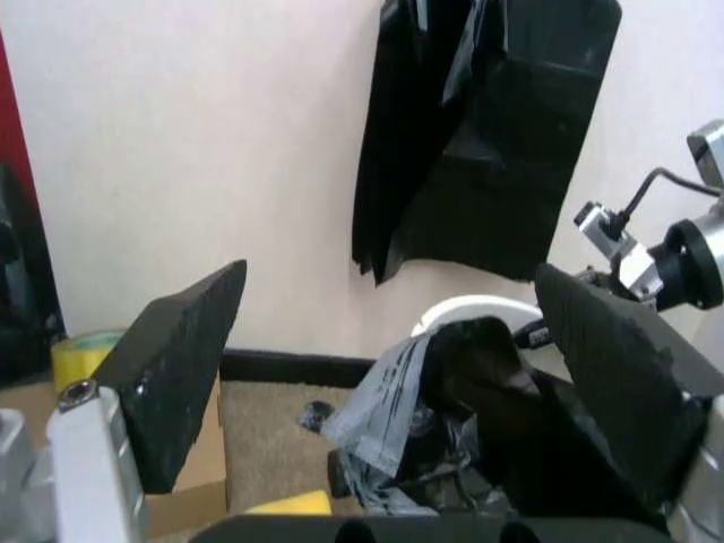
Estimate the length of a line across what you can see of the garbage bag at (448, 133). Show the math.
Real size: about 29.9 cm
Endpoints: (366, 121), (578, 153)
Size in the image = sqrt((578 - 366)^2 + (153 - 121)^2) = 214 px
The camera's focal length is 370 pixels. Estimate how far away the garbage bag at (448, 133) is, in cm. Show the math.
Distance = focal length * real size / size in the image = 370 * 29.9 / 214 = 51.7 cm
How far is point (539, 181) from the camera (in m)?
0.525
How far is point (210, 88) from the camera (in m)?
0.483
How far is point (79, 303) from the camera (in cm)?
57.3
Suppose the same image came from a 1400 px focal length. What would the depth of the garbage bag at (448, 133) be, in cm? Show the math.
Distance = focal length * real size / size in the image = 1400 * 29.9 / 214 = 195.6 cm
